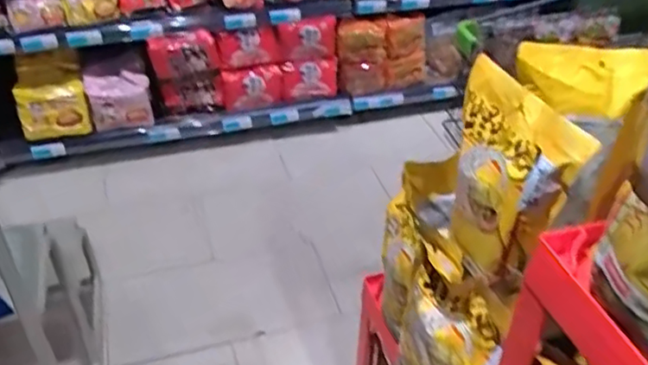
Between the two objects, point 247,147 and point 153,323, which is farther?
point 247,147

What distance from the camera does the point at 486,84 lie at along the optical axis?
0.696 metres

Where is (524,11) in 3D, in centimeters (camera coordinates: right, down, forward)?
(80.9, -69.0, 250.2)

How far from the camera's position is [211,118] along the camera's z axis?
234.5 cm

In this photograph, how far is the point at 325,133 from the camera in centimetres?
243.9

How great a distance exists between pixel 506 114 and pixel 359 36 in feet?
5.710

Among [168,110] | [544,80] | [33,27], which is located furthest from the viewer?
[168,110]

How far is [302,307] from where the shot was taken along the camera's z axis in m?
1.765

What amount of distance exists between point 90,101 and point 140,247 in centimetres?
67.8

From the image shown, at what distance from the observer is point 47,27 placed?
1983mm

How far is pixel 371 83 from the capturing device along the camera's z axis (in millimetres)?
2460

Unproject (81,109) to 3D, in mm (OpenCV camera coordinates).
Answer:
(-839, -253, 2143)

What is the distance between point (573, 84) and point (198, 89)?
170.4 centimetres

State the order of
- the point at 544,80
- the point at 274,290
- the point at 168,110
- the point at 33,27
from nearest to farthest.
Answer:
the point at 544,80
the point at 274,290
the point at 33,27
the point at 168,110

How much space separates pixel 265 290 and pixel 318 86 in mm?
915

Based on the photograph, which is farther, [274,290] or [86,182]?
[86,182]

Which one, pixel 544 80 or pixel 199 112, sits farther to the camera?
pixel 199 112

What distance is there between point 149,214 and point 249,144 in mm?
497

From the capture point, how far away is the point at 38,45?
1.993 metres

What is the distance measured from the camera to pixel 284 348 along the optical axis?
1782 mm

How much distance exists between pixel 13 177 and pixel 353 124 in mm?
1280

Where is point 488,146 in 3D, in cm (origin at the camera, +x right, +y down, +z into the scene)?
(18.4, -4.0, 69.2)

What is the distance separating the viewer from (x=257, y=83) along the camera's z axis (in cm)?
230.5
